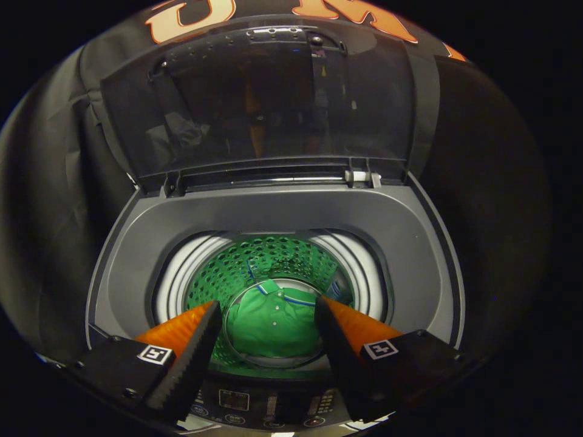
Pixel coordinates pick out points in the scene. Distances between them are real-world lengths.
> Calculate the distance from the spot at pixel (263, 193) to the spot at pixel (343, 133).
Best guess: 0.135 meters.
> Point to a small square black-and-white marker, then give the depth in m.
(155, 354), 0.051 meters
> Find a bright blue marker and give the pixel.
I don't see any bright blue marker in this image.
